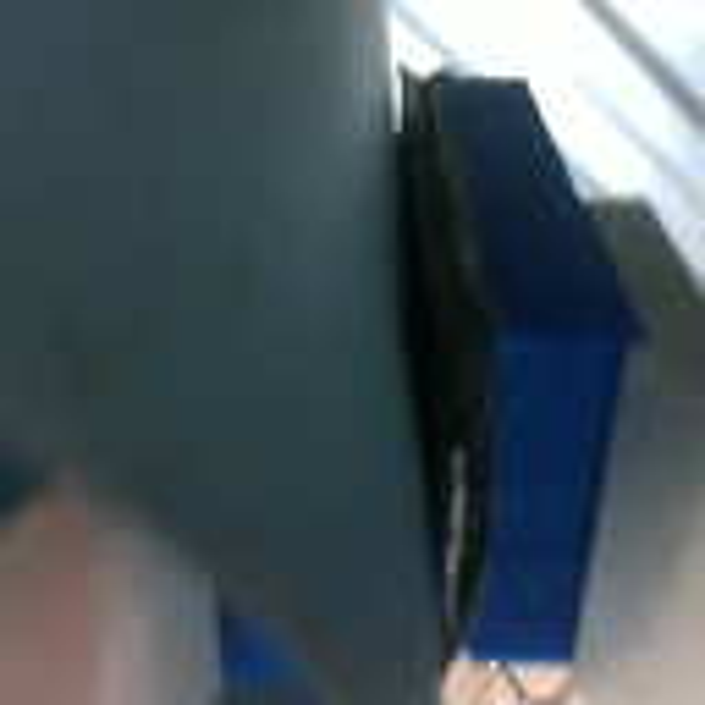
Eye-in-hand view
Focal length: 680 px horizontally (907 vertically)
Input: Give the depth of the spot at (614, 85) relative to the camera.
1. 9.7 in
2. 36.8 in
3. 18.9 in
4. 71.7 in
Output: 1.
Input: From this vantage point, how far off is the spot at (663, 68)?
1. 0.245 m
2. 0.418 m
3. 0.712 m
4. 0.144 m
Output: 1.
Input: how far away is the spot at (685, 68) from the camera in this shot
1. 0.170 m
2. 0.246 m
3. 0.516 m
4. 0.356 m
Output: 2.
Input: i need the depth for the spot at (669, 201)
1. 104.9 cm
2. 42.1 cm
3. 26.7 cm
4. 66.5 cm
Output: 3.
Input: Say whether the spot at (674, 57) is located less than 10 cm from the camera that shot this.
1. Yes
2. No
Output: 2.
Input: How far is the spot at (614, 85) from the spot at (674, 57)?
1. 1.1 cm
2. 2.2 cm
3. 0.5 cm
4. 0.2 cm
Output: 2.
